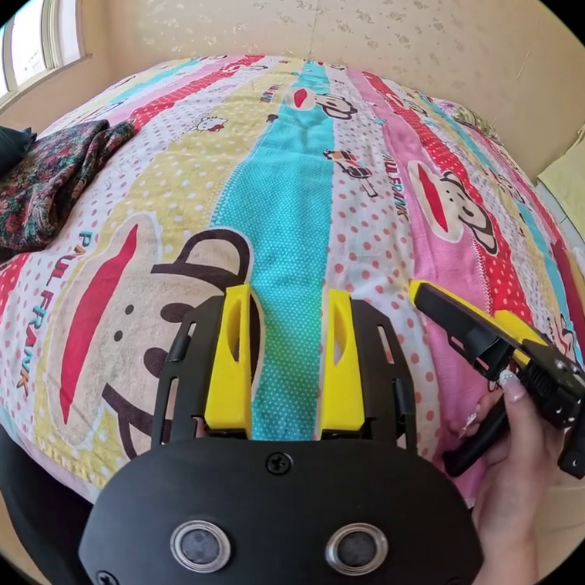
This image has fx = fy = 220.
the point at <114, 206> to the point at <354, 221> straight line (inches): 9.9
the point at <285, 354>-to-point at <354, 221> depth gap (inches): 2.8
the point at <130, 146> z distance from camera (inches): 8.9
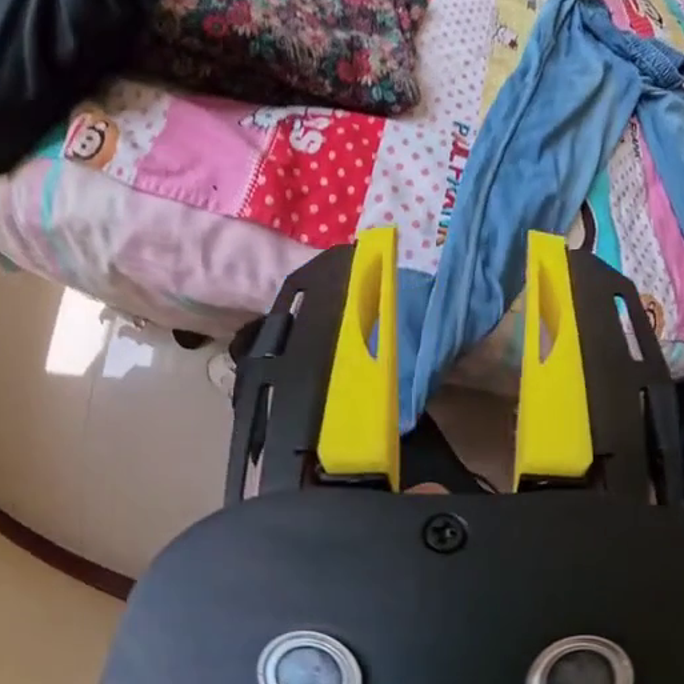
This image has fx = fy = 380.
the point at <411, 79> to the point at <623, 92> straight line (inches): 18.1
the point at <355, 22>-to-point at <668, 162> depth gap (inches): 3.7
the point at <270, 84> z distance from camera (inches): 13.1
